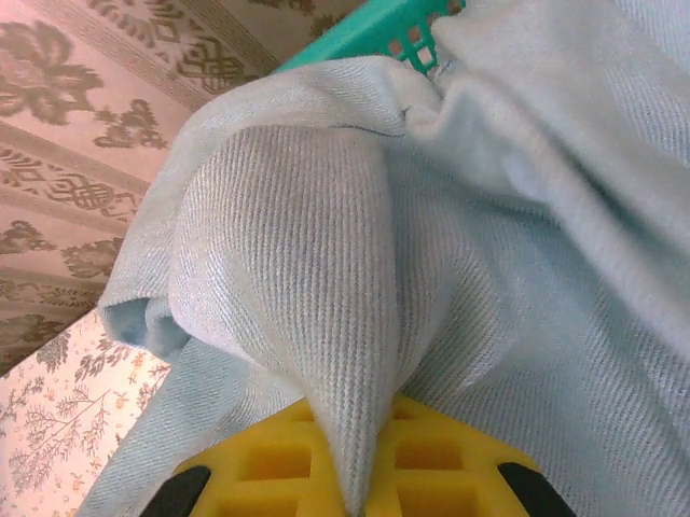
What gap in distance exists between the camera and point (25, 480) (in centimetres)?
41.4

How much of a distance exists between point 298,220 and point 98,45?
0.752ft

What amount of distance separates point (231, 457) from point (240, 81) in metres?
0.274

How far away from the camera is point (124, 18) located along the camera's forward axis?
0.739ft

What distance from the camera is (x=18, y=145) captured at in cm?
26.1

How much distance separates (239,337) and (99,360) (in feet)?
1.282

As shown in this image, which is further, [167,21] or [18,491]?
[18,491]

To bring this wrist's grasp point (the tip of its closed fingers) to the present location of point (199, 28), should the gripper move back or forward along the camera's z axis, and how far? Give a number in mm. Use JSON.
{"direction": "forward", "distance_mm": 153}

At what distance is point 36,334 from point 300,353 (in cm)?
50.3

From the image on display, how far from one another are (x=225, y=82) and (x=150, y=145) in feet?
0.241

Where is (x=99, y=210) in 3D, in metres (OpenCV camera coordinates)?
(-0.199, -0.038, 0.334)

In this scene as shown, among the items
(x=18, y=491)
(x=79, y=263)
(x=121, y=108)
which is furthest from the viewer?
(x=18, y=491)

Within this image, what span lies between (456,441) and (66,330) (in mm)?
477

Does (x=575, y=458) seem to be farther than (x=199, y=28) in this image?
No

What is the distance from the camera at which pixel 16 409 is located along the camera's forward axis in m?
0.444

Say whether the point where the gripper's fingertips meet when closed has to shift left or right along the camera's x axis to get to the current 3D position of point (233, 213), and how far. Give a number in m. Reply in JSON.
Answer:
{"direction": "left", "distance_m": 0.023}

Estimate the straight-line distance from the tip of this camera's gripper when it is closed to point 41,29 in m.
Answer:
0.252

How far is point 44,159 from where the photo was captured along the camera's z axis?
0.906 ft

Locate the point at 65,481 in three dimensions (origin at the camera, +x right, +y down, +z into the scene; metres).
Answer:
(-0.263, 0.209, 0.387)

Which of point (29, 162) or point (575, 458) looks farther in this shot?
point (29, 162)

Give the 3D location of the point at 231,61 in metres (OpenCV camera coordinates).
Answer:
(-0.076, -0.128, 0.272)

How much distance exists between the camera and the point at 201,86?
0.278 meters

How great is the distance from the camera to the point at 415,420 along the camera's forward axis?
78 mm

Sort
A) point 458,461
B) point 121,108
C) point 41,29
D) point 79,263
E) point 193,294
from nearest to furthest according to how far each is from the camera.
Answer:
point 458,461
point 193,294
point 41,29
point 121,108
point 79,263

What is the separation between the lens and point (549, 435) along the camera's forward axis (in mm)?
101

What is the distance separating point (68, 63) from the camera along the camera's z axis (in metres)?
0.232

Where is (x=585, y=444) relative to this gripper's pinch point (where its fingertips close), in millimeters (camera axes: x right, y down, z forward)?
(56, 10, 8)
